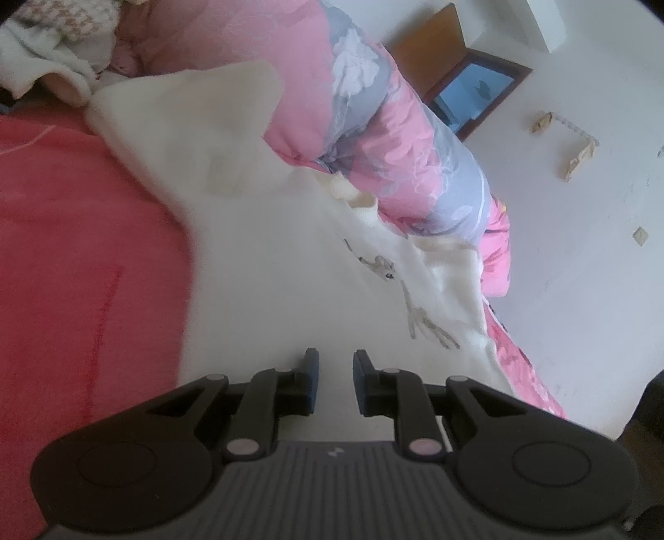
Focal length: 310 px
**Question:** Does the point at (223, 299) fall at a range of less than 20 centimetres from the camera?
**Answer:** Yes

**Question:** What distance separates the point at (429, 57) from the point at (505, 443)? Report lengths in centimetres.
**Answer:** Roughly 297 centimetres

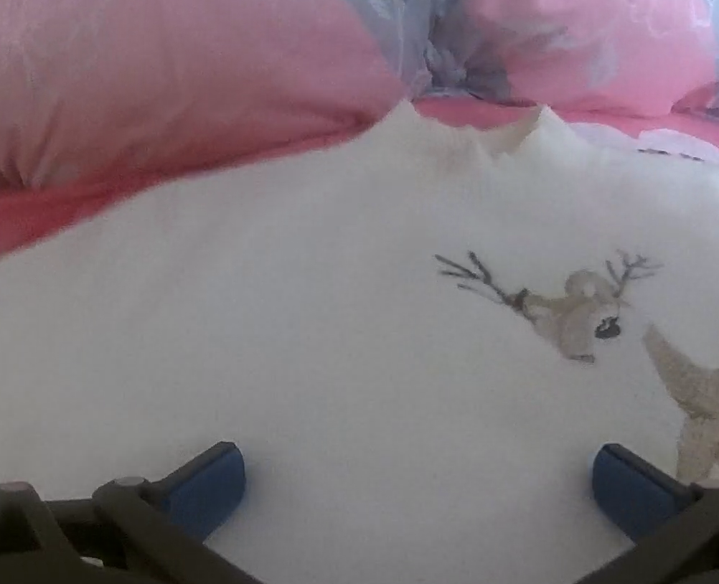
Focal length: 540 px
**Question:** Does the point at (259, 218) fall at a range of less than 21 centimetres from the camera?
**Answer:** No

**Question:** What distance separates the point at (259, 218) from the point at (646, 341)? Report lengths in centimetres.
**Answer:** Roughly 19 centimetres

